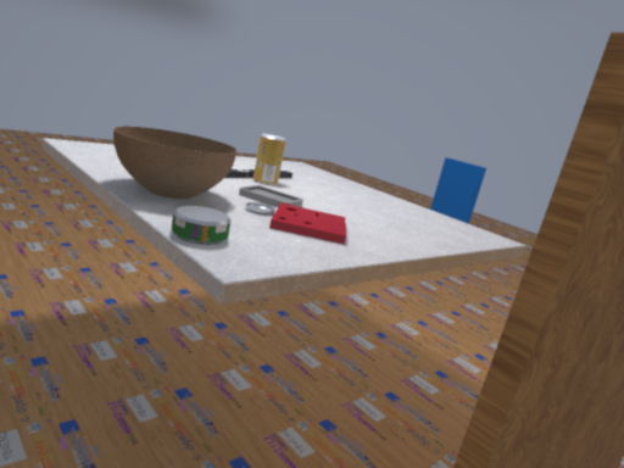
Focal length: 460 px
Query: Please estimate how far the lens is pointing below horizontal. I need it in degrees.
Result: 16°
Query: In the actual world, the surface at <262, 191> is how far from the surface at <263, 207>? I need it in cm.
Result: 12.8 cm
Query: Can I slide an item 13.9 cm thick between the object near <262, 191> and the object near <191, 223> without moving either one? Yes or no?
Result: Yes
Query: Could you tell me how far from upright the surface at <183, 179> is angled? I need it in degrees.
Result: 34°
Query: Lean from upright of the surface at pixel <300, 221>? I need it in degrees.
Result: 89°
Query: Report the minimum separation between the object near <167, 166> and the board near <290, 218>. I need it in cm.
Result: 11.7 cm
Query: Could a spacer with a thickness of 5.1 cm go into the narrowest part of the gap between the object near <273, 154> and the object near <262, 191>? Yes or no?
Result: Yes
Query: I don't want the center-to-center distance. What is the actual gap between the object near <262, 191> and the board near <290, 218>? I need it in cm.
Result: 1.3 cm
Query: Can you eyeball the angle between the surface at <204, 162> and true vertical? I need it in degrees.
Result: 8°
